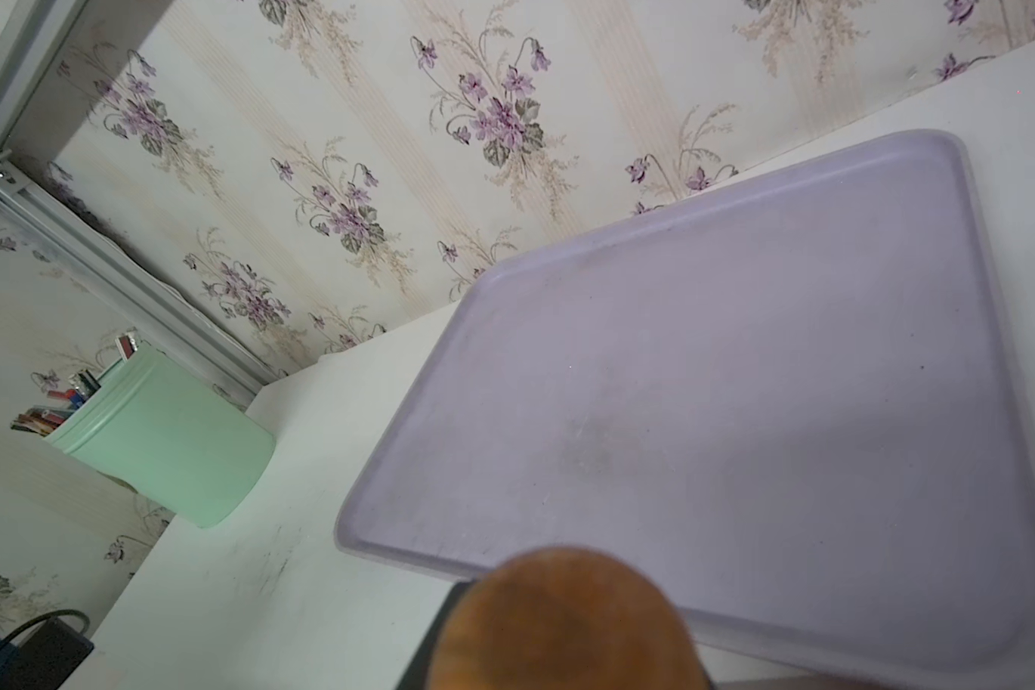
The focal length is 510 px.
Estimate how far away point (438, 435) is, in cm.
38.0
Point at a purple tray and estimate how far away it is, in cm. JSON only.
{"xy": [715, 391], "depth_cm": 26.4}
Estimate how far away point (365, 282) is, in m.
0.60
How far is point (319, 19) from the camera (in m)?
0.43
